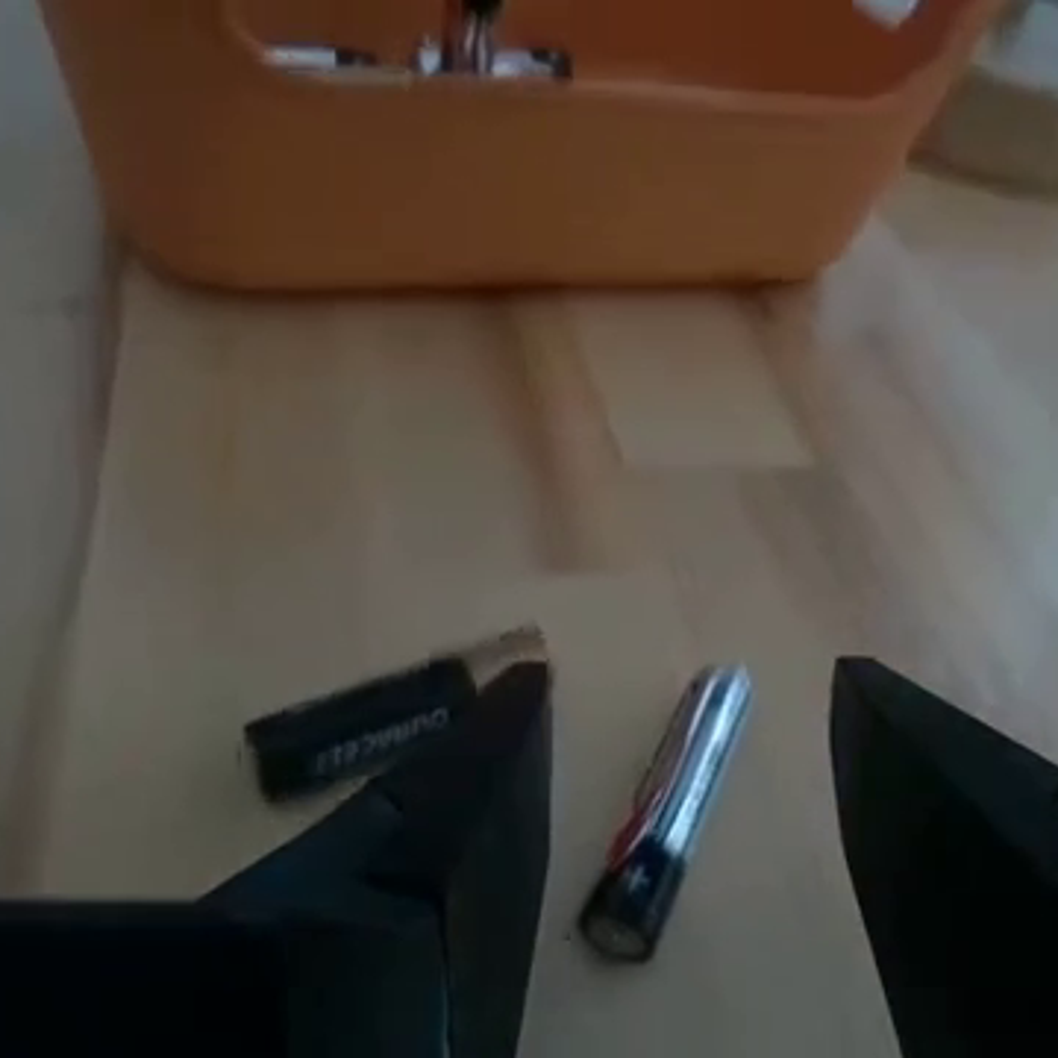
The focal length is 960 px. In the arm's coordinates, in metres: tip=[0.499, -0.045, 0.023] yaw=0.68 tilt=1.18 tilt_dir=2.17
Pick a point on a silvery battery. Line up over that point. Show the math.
Silvery battery: at (677, 800)
Going straight down, the gripper lands at: (621, 814)
Gap right in the image ≈ 0.007 m
Gap up in the image ≈ 0.002 m
Image right, in the arm's axes = (cos(yaw), sin(yaw)) = (cos(0.68), sin(0.68)) = (0.778, 0.629)
Image up, in the arm's axes = (-sin(yaw), cos(yaw)) = (-0.629, 0.778)
Move = gap right × image right + gap up × image up = 0.007 × (0.778, 0.629) + 0.002 × (-0.629, 0.778) = (0.004, 0.006) m
New position = tip + move = (0.499, -0.045) + (0.004, 0.006) = (0.503, -0.039) m
Distance to move = √(0.004² + 0.006²) = 0.007 m
Already lined up (within 0.02 m)? 0.007 < 0.02, so yes
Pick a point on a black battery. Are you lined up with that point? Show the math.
Black battery: at (377, 730)
Going straight down, the gripper lands at: (621, 814)
Gap right in the image ≈ -0.034 m
Gap up in the image ≈ 0.008 m
Image right, in the arm's axes = (cos(yaw), sin(yaw)) = (cos(0.68), sin(0.68)) = (0.778, 0.629)
Image up, in the arm's axes = (-sin(yaw), cos(yaw)) = (-0.629, 0.778)
Move = gap right × image right + gap up × image up = -0.034 × (0.778, 0.629) + 0.008 × (-0.629, 0.778) = (-0.031, -0.015) m
New position = tip + move = (0.499, -0.045) + (-0.031, -0.015) = (0.468, -0.060) m
Distance to move = √((-0.031)² + (-0.015)²) = 0.034 m
Lined up (within 0.02 m)? 0.034 ≥ 0.02, so no
